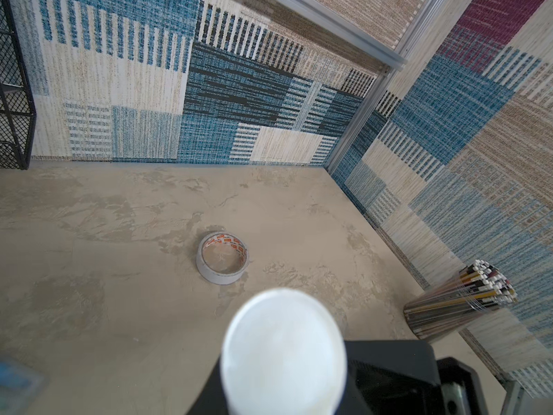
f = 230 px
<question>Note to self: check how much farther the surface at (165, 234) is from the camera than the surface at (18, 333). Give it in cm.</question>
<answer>15.3 cm</answer>
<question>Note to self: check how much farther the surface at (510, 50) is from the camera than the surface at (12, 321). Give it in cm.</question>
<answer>21.4 cm</answer>
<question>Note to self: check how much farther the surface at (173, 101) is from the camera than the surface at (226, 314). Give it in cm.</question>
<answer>11.4 cm</answer>
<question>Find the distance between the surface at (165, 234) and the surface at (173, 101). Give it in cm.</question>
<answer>26.5 cm</answer>
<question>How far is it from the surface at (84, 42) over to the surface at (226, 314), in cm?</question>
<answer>46.1 cm</answer>
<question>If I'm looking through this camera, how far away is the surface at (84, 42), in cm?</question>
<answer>36.4 cm</answer>
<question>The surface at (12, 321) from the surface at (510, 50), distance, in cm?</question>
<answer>95.1 cm</answer>
